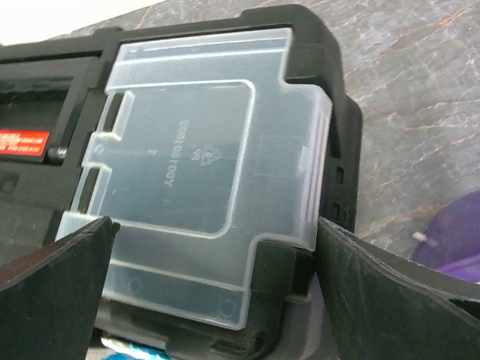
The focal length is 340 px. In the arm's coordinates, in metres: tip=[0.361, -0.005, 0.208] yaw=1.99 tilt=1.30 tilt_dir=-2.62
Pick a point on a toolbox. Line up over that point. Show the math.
Toolbox: pixel (177, 129)
Going straight down, the gripper lands at: (210, 224)
Gap right in the picture ≈ -0.013 m
Gap up in the picture ≈ 0.046 m
Picture right, in the arm's axes = (cos(yaw), sin(yaw)) = (cos(1.99), sin(1.99)) = (-0.407, 0.913)
Picture up, in the arm's axes = (-sin(yaw), cos(yaw)) = (-0.913, -0.407)
Move = gap right × picture right + gap up × picture up = -0.013 × (-0.407, 0.913) + 0.046 × (-0.913, -0.407) = (-0.037, -0.031) m
Target = tip + move = (0.361, -0.005) + (-0.037, -0.031) = (0.324, -0.036) m
Length of the move = √((-0.037)² + (-0.031)²) = 0.048 m
Lined up already (within 0.02 m)? 0.048 ≥ 0.02, so no
